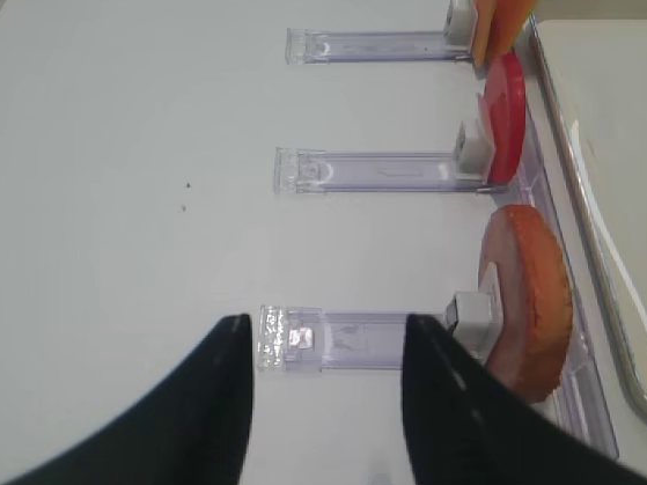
**Straight-line distance, pixel (157, 140) to the counter at (114, 161) (inches)? Tell me briefly.**
Around 1.4 in.

**How far is pixel (27, 186) from where the picture was taken (inches)? Answer in a sentence.**
It's 16.9 in away.

